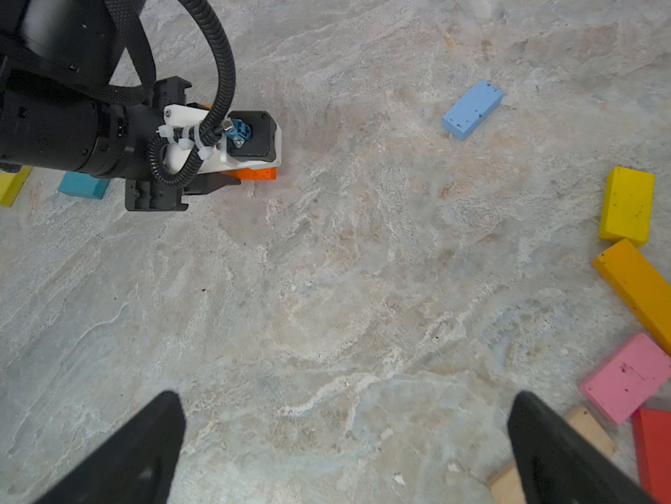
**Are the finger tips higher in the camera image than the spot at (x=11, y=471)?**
yes

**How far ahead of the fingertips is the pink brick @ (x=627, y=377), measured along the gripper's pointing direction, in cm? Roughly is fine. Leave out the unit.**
12

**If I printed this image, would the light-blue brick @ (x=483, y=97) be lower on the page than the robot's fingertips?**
no

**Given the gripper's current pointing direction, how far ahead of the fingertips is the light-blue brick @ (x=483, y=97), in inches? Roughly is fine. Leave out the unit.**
13

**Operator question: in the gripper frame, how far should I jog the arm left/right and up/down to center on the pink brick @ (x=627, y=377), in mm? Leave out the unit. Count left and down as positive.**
(-205, 128)

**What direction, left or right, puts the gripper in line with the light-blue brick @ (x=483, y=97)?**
right

